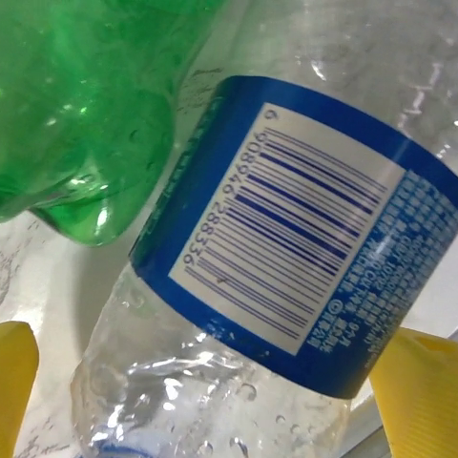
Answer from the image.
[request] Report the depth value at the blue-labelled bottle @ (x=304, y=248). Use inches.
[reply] 2.4
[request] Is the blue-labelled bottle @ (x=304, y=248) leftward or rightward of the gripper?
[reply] right
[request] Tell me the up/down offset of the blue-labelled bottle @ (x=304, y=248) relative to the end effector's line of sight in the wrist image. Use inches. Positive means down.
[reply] -1.6
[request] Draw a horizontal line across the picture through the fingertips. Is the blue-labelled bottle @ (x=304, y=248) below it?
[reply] no
